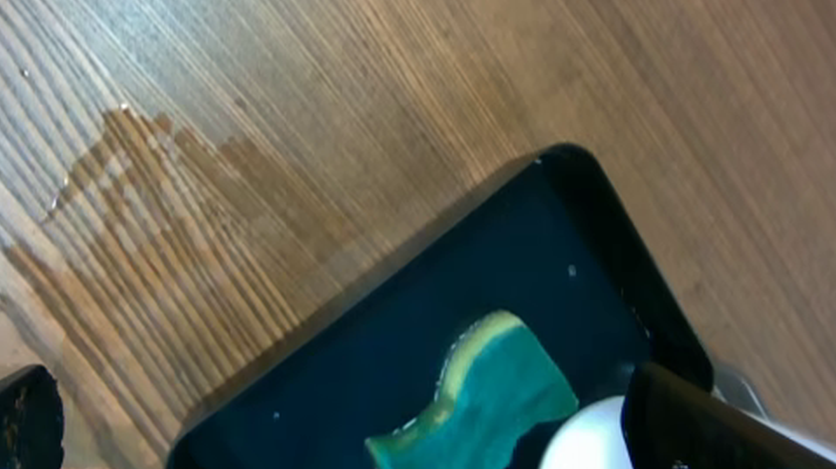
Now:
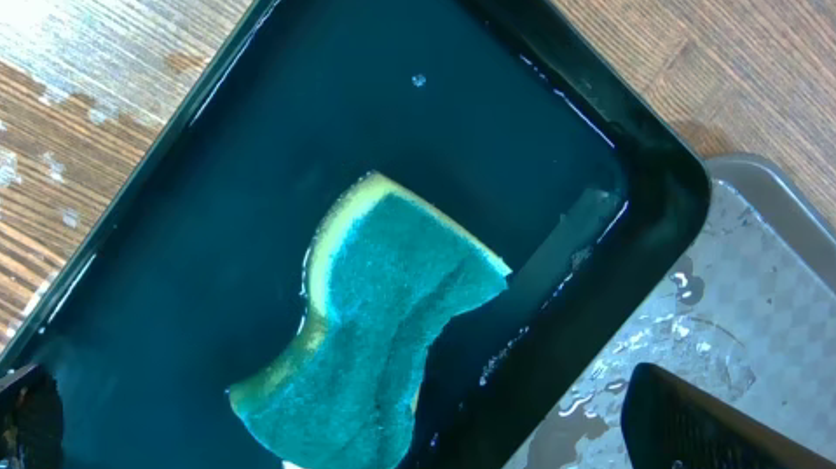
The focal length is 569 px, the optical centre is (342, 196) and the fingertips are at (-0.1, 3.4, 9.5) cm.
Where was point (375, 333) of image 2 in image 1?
[489, 420]
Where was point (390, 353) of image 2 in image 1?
[490, 439]
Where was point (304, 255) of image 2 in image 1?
[447, 352]
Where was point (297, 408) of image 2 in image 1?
[422, 464]
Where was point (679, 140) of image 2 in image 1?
[700, 340]
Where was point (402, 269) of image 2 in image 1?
[517, 377]
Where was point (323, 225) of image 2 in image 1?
[468, 334]
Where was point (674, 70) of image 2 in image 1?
[690, 299]
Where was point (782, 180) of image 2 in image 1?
[754, 395]
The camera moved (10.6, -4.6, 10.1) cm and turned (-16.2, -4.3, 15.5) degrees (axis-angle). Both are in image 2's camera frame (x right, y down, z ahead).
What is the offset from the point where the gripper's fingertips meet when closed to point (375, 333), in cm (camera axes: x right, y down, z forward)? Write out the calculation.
Same point in image 1: (489, 420)
Lens distortion: small
Without the rotation = (489, 420) rotated by (16.2, 4.3, -15.5) degrees = (558, 203)
Parallax in x = 558 - 375 = 183 px
Pixels from centre = 558 - 342 = 216 px
Depth = (focal length * move right - pixels from centre * move ahead) / parallax = (569 * 10.6 - 216 * 10.1) / 183 = (6031.4 - 2181.6) / 183 = 3849.8 / 183 = 21.0 cm
Right of the camera = (x - centre x) * depth / focal length = (375 - 342) * 21.0 / 569 = 1.2 cm
Down from the camera = (y - centre y) * depth / focal length = (333 - 196) * 21.0 / 569 = 5.1 cm
Offset = (right, down, depth) - fingertips = (1.2, 5.1, 21.0) - (-0.1, 3.4, 9.5) = (1.3, 1.7, 11.5) cm
Would the fingertips close on that exact spot? no
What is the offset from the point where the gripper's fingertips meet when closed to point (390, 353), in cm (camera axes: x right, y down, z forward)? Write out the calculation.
Same point in image 1: (490, 439)
Lens distortion: small
Without the rotation = (490, 439) rotated by (16.2, 4.3, -15.5) degrees = (562, 220)
Parallax in x = 562 - 390 = 172 px
Pixels from centre = 562 - 342 = 220 px
Depth = (focal length * move right - pixels from centre * move ahead) / parallax = (569 * 10.6 - 220 * 10.1) / 172 = (6031.4 - 2222) / 172 = 3809.4 / 172 = 22.1 cm
Right of the camera = (x - centre x) * depth / focal length = (390 - 342) * 22.1 / 569 = 1.9 cm
Down from the camera = (y - centre y) * depth / focal length = (353 - 196) * 22.1 / 569 = 6.1 cm
Offset = (right, down, depth) - fingertips = (1.9, 6.1, 22.1) - (-0.1, 3.4, 9.5) = (2.0, 2.7, 12.6) cm
Would the fingertips close on that exact spot? no
